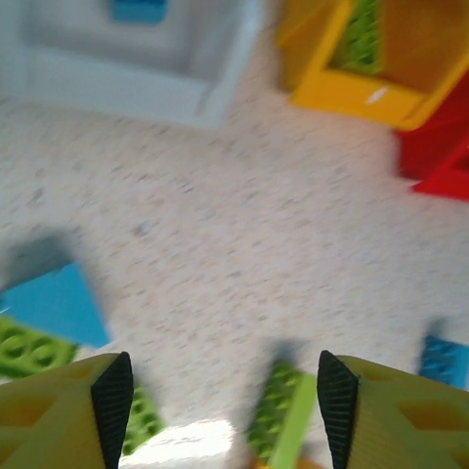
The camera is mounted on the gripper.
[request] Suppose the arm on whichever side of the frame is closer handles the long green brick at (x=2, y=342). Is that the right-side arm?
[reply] no
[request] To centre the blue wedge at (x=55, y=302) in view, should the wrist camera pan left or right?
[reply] left
